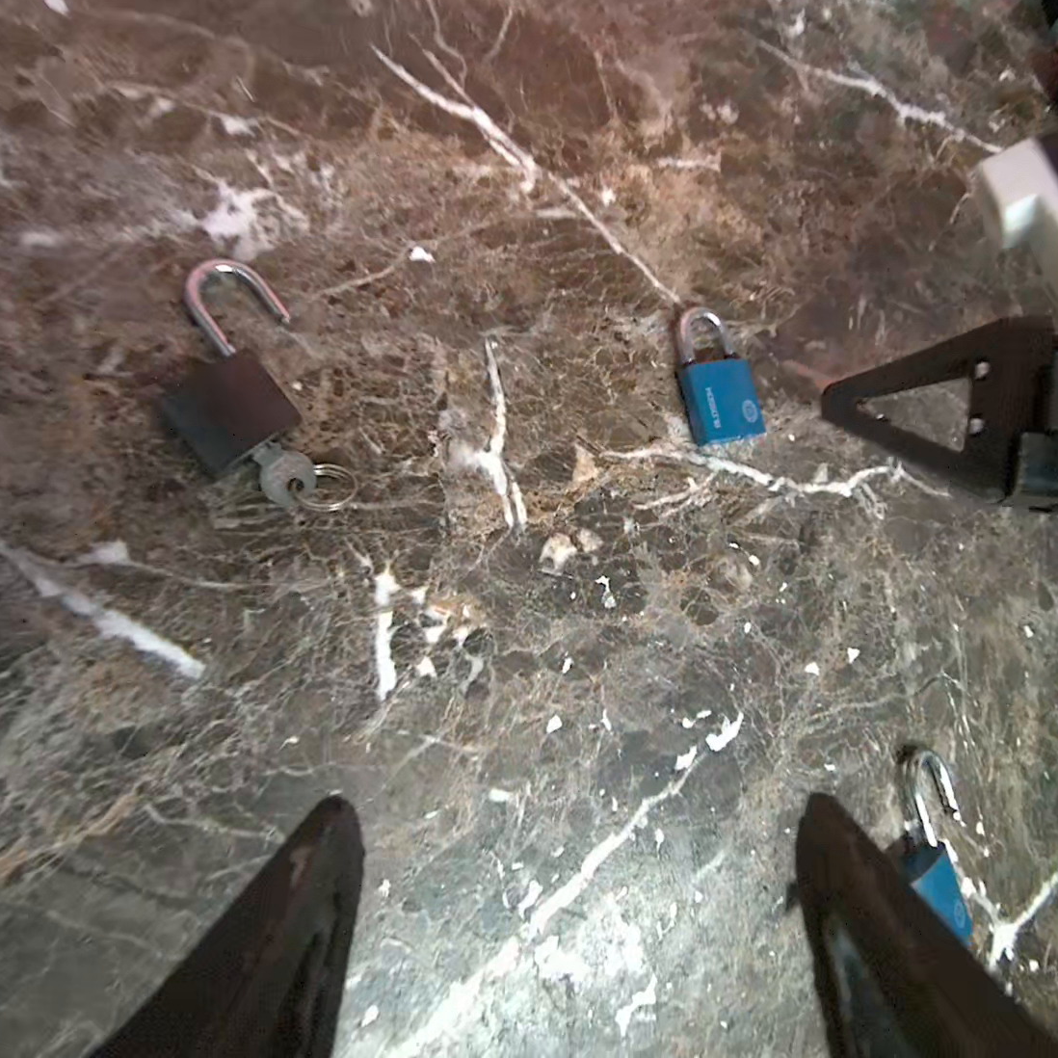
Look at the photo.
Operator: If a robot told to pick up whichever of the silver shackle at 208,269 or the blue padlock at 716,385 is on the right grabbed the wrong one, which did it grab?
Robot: The silver shackle.
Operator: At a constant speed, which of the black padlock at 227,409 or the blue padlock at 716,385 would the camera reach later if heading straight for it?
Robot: The blue padlock.
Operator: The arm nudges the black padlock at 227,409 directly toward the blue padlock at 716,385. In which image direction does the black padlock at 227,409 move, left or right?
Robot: Right.
